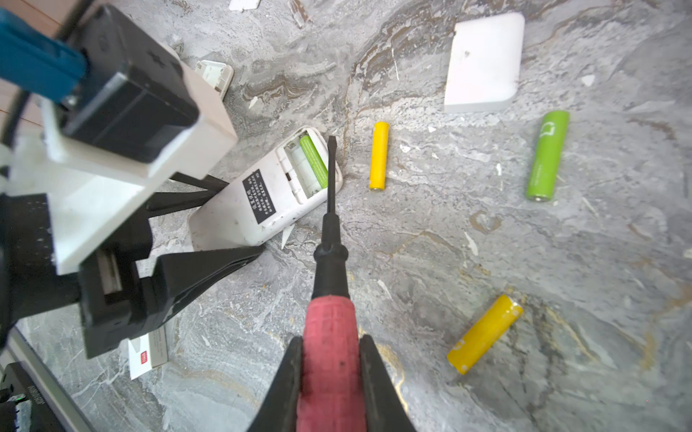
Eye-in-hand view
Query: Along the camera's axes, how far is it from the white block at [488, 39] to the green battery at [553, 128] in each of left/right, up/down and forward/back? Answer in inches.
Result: 0.7 in to the right; 2.2 in down; 0.8 in back
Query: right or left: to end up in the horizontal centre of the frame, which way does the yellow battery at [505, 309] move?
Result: left
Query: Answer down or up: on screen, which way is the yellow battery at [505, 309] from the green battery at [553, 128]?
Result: down
